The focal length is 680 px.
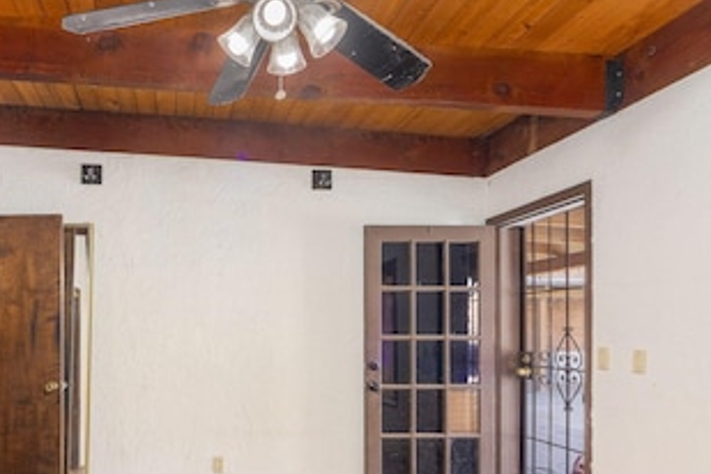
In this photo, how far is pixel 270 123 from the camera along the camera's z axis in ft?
15.2

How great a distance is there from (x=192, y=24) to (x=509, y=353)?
295 cm

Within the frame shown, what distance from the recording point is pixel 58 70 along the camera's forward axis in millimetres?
3159

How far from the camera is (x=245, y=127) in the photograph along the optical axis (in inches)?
182

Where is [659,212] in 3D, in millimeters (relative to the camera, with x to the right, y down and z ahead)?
(1382, -93, 3378)

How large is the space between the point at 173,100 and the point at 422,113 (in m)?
1.55

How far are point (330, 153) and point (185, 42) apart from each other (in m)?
1.62

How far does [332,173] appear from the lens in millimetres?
4811

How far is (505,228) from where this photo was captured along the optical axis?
189 inches

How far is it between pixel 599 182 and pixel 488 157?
116 centimetres

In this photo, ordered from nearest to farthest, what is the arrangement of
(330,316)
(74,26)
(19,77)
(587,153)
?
(74,26), (19,77), (587,153), (330,316)

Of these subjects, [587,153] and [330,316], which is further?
[330,316]

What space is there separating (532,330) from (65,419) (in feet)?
10.7

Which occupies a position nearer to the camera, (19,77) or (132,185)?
(19,77)

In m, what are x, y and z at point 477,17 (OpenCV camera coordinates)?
(0.52, -0.97, 3.25)

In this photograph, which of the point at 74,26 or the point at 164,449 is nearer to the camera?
the point at 74,26

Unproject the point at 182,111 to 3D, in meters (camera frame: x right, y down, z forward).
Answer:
(-1.14, -0.81, 4.42)

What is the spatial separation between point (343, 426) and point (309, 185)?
1.70 m

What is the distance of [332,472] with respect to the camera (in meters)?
4.55

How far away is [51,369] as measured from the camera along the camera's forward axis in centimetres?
398

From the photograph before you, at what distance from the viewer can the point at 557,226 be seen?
6.70 meters

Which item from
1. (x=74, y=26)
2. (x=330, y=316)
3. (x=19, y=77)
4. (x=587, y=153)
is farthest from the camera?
(x=330, y=316)

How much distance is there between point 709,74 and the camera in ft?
10.3
